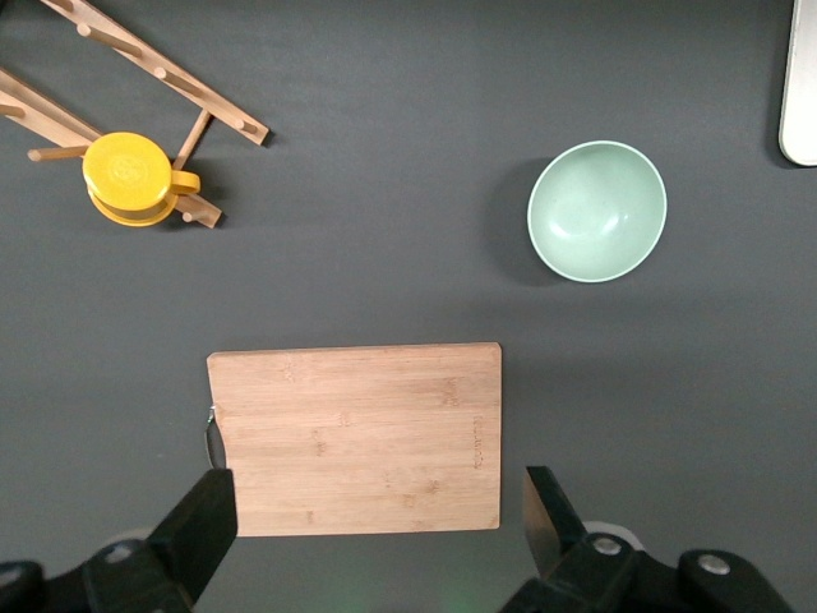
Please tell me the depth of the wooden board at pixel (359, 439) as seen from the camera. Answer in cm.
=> 58.1 centimeters from the camera.
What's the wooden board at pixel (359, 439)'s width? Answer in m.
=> About 0.323 meters, judging by the image.
